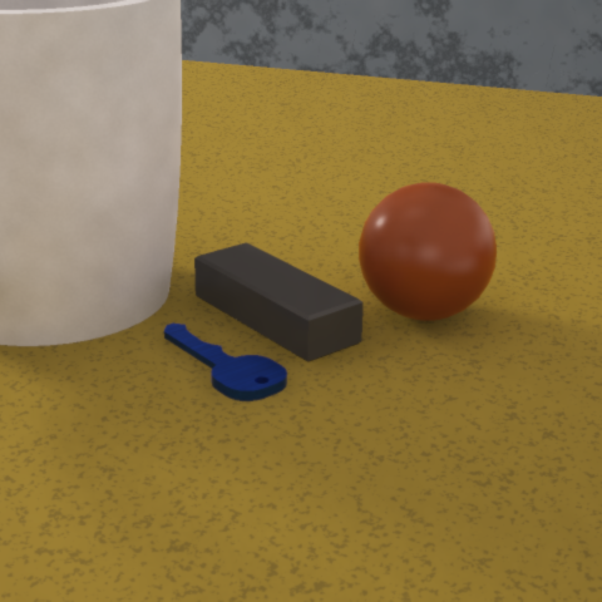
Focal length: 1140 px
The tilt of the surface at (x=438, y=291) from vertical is 12 deg.
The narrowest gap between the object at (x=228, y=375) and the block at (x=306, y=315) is 10 mm.
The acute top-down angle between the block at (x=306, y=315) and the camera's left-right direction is 51 deg.
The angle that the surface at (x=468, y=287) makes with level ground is 77 deg.
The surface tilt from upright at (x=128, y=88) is 1 deg.
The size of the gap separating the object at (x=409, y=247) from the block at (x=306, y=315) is 10 mm.
